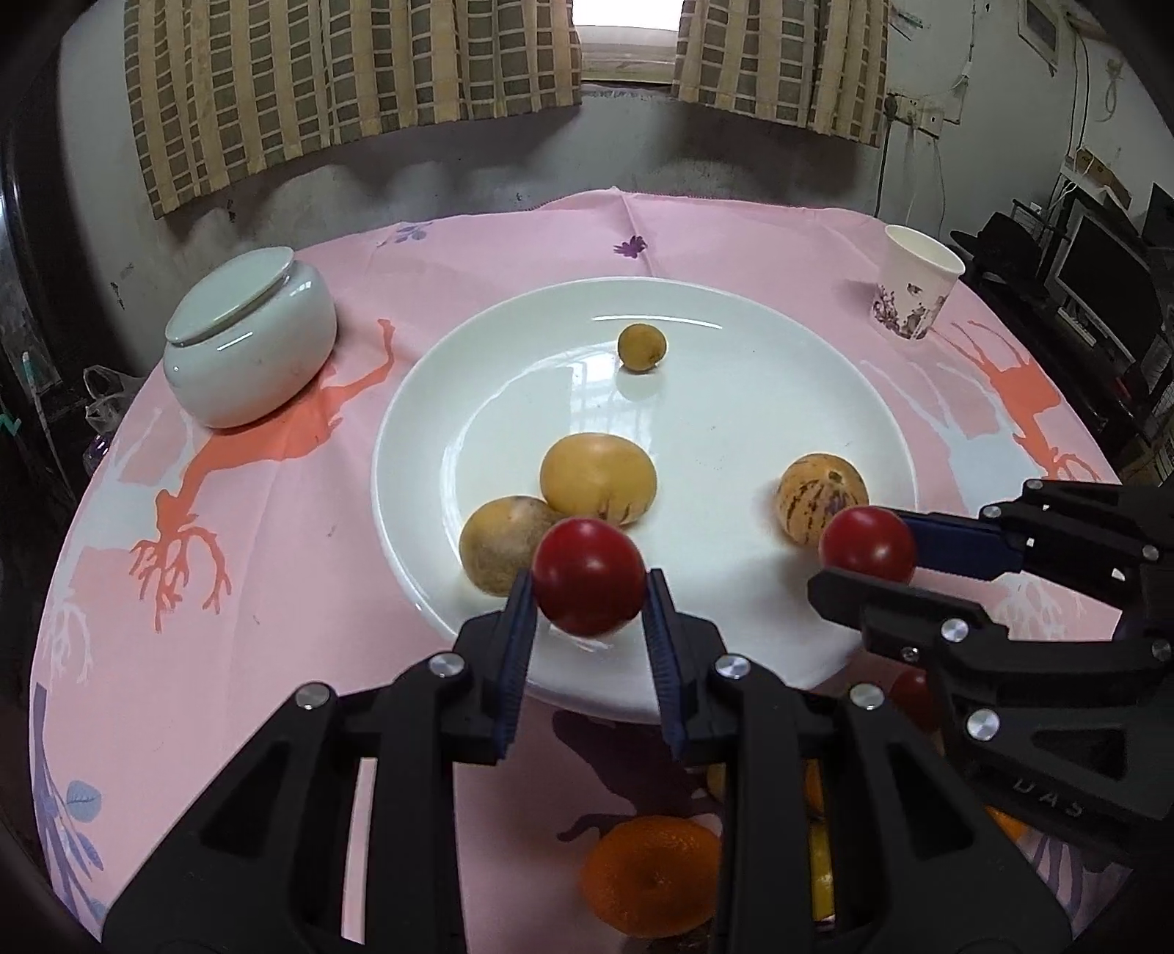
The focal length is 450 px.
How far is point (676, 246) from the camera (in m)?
0.355
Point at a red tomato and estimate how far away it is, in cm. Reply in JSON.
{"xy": [589, 577], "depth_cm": 10.5}
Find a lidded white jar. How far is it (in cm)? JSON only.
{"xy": [246, 349], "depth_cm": 20.7}
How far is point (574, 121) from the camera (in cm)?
67.8
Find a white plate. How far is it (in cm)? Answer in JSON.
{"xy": [808, 353], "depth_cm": 24.3}
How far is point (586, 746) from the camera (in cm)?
13.3
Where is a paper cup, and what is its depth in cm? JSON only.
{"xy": [914, 294], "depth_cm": 25.5}
